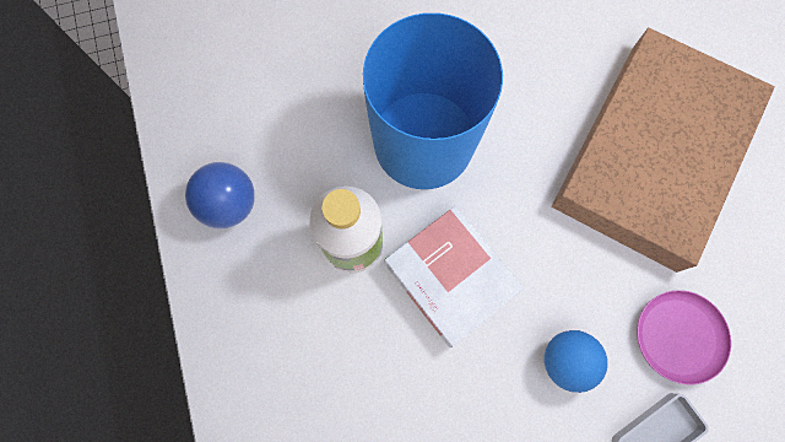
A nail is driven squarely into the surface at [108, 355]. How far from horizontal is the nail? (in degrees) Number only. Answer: 0
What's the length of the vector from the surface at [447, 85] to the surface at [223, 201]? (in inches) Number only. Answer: 10
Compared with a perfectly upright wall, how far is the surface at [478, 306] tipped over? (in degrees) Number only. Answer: 90
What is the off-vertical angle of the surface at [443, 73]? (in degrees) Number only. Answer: 2
